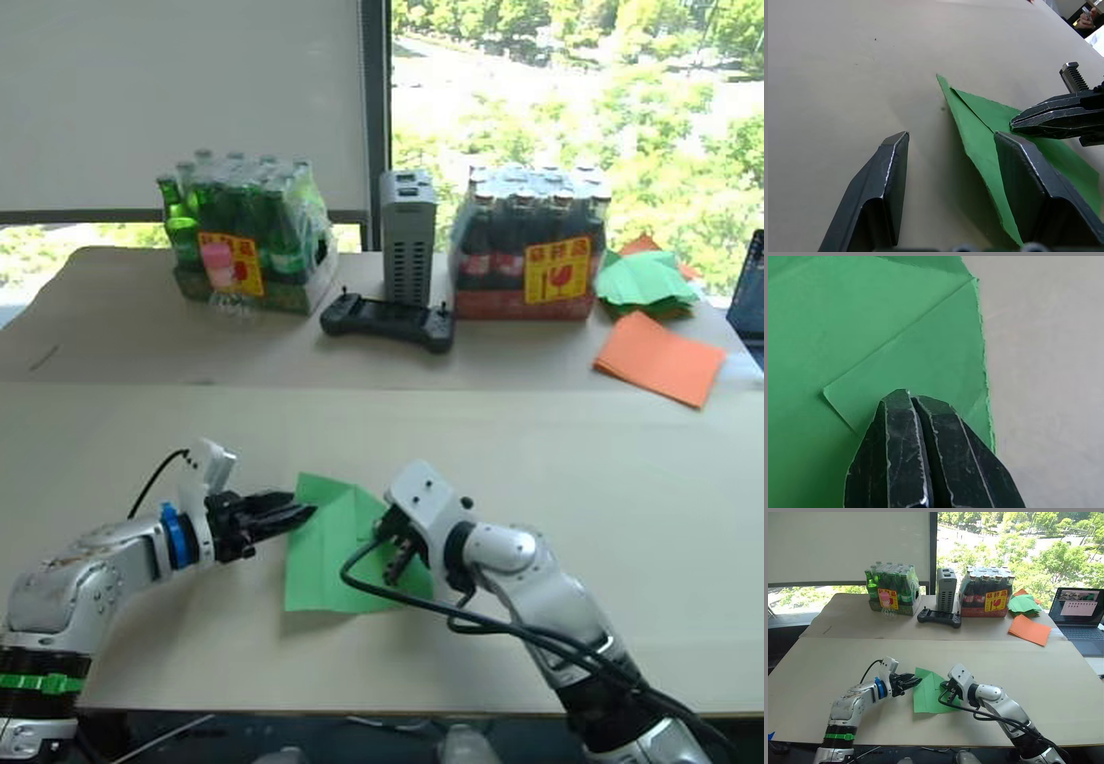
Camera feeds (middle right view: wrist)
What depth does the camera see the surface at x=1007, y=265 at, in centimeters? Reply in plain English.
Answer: Roughly 14.5 cm.
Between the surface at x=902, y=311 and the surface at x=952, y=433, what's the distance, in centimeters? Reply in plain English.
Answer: About 6.5 cm, straight-line.
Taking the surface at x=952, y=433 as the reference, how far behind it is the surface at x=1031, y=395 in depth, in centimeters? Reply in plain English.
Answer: That's about 4.6 cm.
